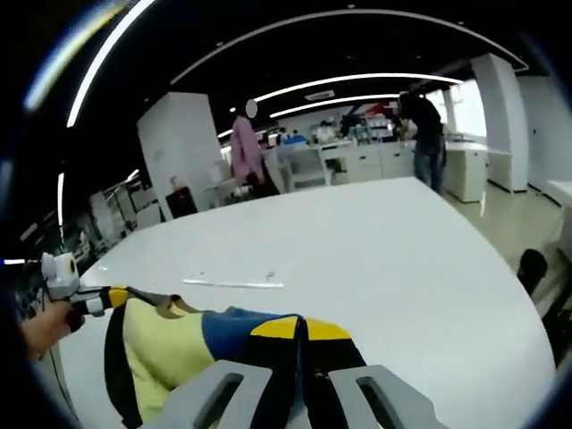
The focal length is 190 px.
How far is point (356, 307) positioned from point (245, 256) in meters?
0.308

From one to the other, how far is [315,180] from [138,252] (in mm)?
1870

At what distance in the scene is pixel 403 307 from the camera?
221mm

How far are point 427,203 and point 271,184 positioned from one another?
146.2cm

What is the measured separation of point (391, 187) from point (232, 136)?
1.439m

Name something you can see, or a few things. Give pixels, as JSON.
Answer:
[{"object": "dark chair", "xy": [533, 268]}, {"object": "garment", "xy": [170, 349]}]

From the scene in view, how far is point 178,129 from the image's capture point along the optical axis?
2.094m

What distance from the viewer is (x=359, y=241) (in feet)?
1.312

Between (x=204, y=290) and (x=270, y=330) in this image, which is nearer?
(x=270, y=330)

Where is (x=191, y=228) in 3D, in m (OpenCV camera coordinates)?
(-0.513, -0.011, 0.826)

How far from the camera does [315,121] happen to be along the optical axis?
16.683 feet

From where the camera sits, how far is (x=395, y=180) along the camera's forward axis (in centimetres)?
74.7

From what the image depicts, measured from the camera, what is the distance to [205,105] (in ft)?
8.322

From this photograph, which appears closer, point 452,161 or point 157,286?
point 157,286

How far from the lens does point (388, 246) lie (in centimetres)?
35.6

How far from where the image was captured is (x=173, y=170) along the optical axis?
226.8cm

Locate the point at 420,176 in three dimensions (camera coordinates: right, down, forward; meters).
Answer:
(1.310, -0.574, 1.647)

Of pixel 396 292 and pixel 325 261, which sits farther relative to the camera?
pixel 325 261
